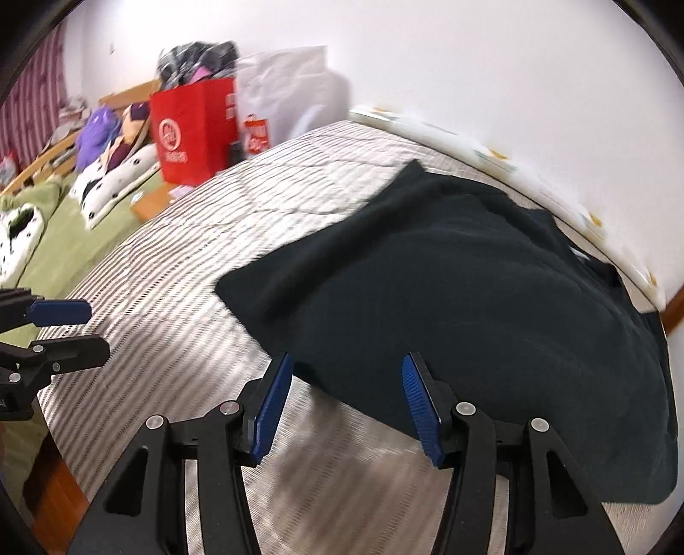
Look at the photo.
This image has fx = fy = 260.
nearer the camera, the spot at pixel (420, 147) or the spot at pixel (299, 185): the spot at pixel (299, 185)
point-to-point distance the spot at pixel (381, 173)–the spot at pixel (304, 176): 11.3 centimeters
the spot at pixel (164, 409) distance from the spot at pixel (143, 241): 19.5 centimeters
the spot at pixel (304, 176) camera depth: 33.5 centimeters
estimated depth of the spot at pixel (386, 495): 13.0 centimeters
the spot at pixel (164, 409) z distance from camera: 14.5 centimeters
